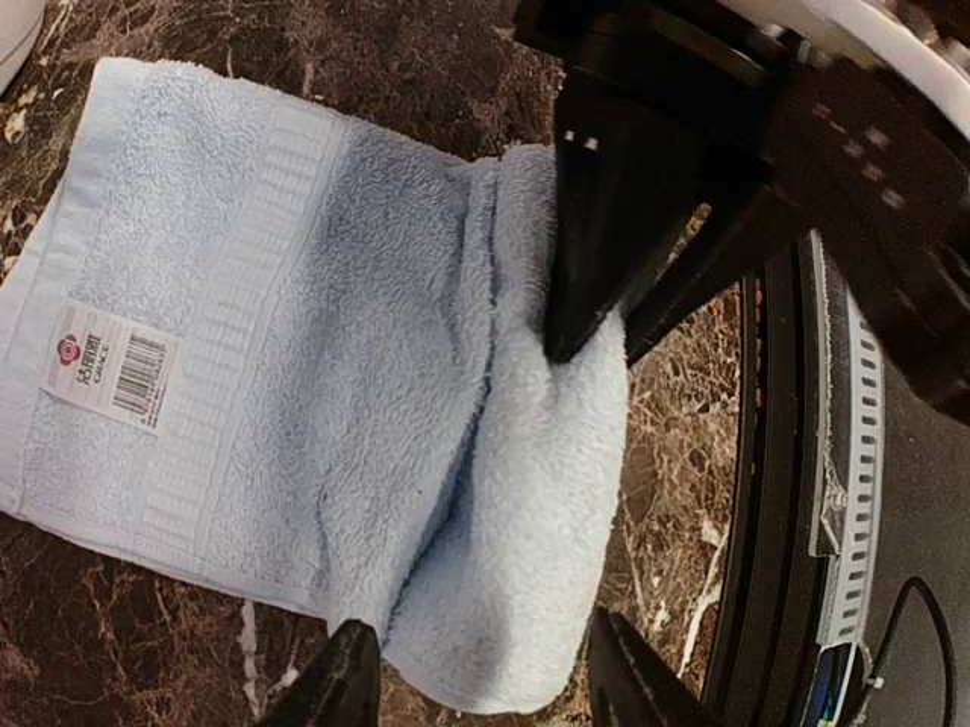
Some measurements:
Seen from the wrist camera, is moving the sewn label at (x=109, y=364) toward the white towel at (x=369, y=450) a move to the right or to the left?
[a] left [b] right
[b]
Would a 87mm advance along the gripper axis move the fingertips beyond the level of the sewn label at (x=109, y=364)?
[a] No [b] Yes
[b]
